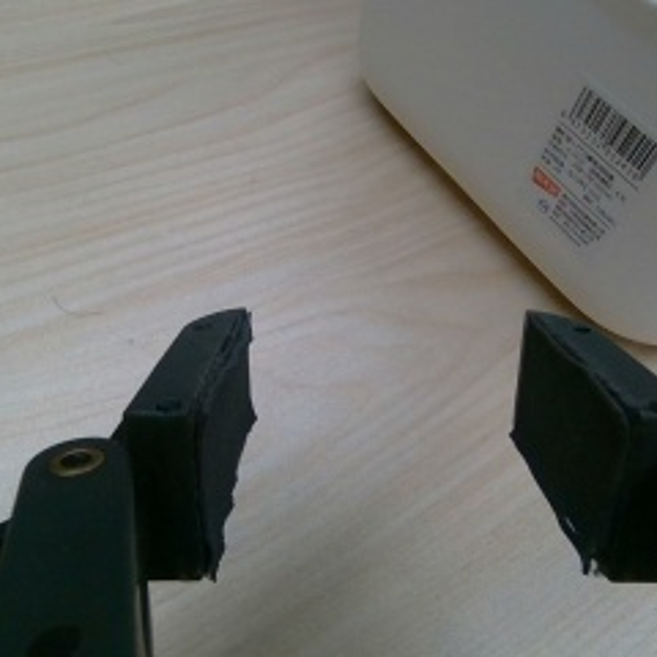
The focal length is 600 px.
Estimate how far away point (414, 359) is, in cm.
16.7
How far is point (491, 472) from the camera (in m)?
0.15
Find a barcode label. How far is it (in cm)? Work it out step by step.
Location: (625, 140)
Opposite edges: (578, 98), (651, 165)
Apparent size = sqrt((651 - 578)^2 + (165 - 98)^2) = 99 px
Actual size: about 2.3 cm
Distance = focal length * actual size / apparent size = 600 * 2.3 / 99 = 13.9 cm
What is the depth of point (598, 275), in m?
0.16
